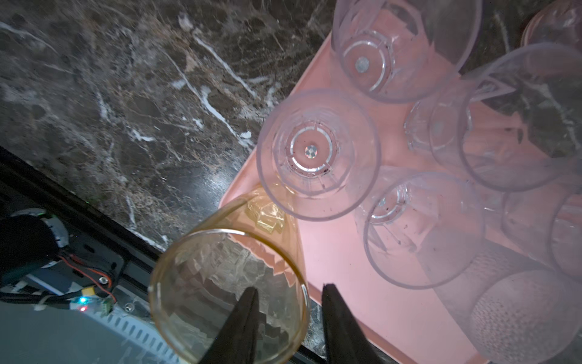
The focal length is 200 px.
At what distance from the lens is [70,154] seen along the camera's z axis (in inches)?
9.42

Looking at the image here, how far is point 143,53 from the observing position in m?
0.214

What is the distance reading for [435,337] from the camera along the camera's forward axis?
26.5 cm

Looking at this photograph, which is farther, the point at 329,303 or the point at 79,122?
the point at 79,122

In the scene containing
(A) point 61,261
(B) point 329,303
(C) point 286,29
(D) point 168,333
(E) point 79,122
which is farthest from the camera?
(A) point 61,261

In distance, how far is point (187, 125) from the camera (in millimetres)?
227

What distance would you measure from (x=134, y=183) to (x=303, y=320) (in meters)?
0.246

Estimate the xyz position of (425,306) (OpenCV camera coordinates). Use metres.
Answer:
(0.170, 0.149, 0.257)

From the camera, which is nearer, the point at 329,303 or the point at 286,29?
the point at 329,303

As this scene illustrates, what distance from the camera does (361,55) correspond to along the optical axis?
20.1 cm

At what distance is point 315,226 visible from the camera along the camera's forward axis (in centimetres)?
24.1

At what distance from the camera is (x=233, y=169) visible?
0.771 feet

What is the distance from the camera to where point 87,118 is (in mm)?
230

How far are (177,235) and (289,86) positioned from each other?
0.214m

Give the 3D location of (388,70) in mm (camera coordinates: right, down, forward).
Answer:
(98, -102, 204)

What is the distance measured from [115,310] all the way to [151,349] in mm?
72

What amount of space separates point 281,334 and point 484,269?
0.152 meters

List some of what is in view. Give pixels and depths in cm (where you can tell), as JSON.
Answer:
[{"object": "amber glass", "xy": [226, 293]}, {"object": "salmon-pink tray", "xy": [340, 252], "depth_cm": 24.7}]
